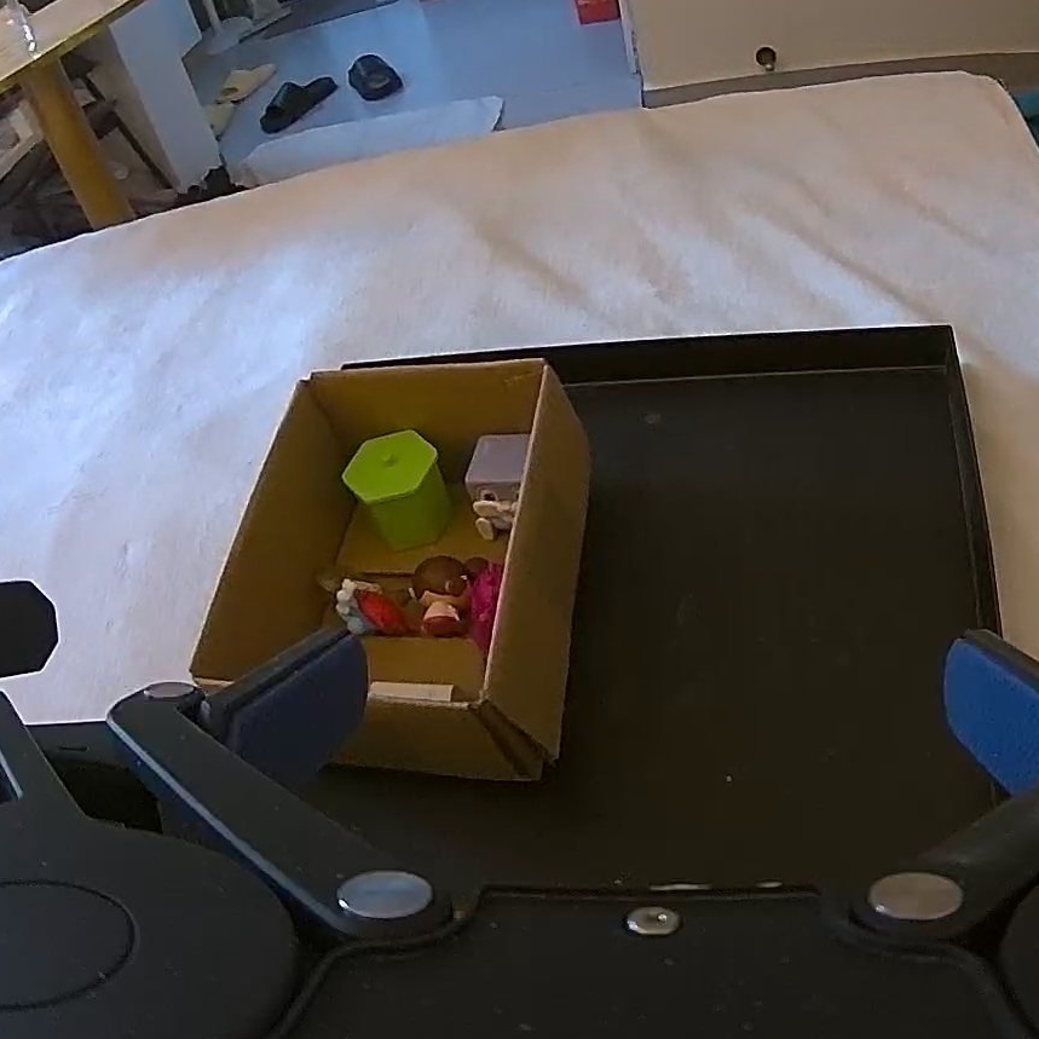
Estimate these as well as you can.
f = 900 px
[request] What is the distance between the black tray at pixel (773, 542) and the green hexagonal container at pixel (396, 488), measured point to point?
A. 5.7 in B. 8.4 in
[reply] B.
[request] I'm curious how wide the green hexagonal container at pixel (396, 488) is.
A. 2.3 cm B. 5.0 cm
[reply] B.
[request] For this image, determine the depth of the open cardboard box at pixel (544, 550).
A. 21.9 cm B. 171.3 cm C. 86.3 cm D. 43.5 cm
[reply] D.
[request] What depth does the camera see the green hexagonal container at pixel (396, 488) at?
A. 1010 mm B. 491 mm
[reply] B.
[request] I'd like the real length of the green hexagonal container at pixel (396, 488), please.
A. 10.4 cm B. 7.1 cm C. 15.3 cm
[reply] B.
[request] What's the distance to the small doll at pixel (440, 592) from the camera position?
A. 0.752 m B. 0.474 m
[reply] B.
